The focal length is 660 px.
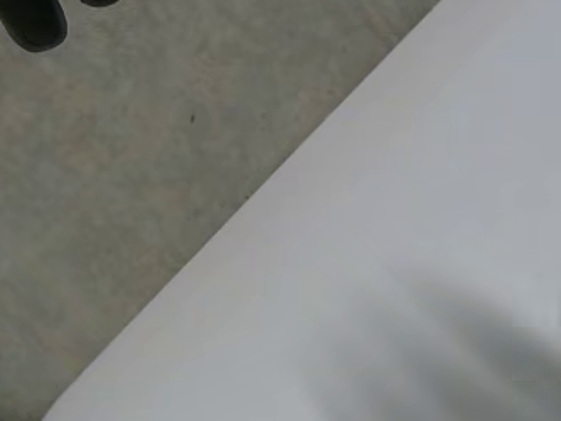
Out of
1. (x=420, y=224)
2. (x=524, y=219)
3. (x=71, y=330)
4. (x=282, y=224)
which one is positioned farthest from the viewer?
(x=71, y=330)

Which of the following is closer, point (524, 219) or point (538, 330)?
point (538, 330)

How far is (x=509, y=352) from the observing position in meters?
0.28

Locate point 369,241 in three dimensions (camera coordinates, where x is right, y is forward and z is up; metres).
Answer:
(0.059, 0.433, -0.020)

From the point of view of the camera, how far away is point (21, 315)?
0.67 metres

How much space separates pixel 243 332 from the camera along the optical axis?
47.8 centimetres

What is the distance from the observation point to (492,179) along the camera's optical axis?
0.38 metres

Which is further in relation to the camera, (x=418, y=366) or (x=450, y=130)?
(x=450, y=130)

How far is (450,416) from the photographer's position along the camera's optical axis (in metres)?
0.28

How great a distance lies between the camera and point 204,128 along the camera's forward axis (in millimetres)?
670

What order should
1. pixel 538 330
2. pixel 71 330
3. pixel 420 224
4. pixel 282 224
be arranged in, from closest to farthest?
pixel 538 330 < pixel 420 224 < pixel 282 224 < pixel 71 330

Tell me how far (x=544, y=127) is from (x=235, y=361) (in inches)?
9.86

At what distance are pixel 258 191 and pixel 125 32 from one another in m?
0.20

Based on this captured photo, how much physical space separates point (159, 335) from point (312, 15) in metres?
0.35

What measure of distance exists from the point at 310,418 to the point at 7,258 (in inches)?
16.50

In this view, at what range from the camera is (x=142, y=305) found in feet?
2.29

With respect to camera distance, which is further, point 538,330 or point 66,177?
point 66,177

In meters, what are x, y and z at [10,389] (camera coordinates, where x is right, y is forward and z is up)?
(-0.275, 0.684, -0.183)

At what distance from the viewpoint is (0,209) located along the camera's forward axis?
2.098ft

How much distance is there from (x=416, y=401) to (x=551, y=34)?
28.4cm

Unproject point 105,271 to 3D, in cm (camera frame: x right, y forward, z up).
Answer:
(-17.8, 67.9, -6.2)

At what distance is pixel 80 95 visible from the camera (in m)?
0.63

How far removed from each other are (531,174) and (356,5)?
1.257ft
